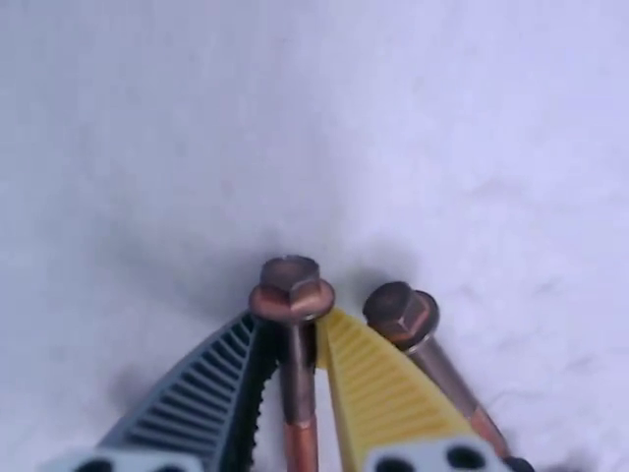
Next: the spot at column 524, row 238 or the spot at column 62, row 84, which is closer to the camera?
For the spot at column 524, row 238 versus the spot at column 62, row 84, closer to the camera is the spot at column 62, row 84.
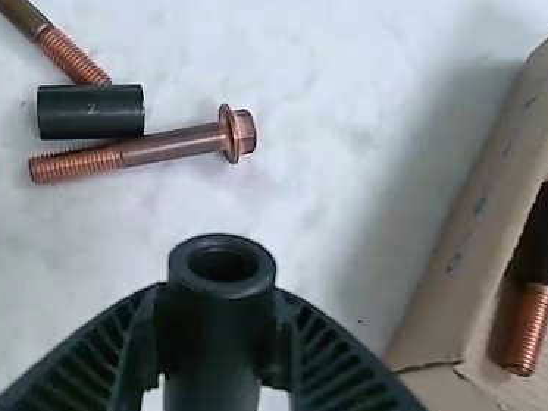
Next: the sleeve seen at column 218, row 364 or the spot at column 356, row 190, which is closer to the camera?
For the sleeve seen at column 218, row 364 versus the spot at column 356, row 190, closer to the camera is the sleeve seen at column 218, row 364.
